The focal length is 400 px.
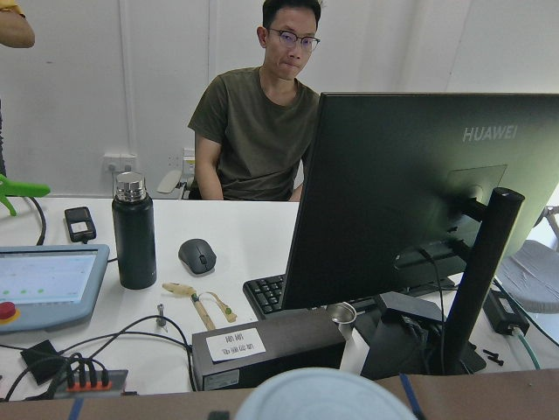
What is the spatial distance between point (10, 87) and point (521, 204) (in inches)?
91.05

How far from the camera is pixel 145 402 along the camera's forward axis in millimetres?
466

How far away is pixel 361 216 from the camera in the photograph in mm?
529

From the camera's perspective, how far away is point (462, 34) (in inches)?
62.00

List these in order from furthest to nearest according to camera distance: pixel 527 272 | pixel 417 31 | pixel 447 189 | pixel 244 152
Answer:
pixel 417 31
pixel 527 272
pixel 244 152
pixel 447 189

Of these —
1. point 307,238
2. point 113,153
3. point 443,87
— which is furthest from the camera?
point 113,153

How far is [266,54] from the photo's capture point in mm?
1241

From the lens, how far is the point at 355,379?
0.17m

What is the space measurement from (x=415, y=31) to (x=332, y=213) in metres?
1.68

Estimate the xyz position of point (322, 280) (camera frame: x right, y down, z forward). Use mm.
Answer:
(60, 101, 571)

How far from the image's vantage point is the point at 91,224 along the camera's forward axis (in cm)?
93.4

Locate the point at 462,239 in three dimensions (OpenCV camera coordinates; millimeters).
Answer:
(294, 49, 652)

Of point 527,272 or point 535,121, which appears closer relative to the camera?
point 535,121

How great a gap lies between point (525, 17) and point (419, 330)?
1.49 m

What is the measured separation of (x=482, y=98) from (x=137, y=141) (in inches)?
80.58

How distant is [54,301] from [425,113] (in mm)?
661

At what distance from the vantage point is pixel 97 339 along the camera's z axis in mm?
665

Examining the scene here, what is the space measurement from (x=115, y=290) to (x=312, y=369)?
70.5 centimetres

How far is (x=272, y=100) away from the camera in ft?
4.40

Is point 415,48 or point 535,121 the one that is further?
point 415,48

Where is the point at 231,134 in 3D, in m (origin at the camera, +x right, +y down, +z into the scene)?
(-0.168, -0.251, 1.366)

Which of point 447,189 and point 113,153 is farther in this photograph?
point 113,153

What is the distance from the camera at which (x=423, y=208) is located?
56.8cm
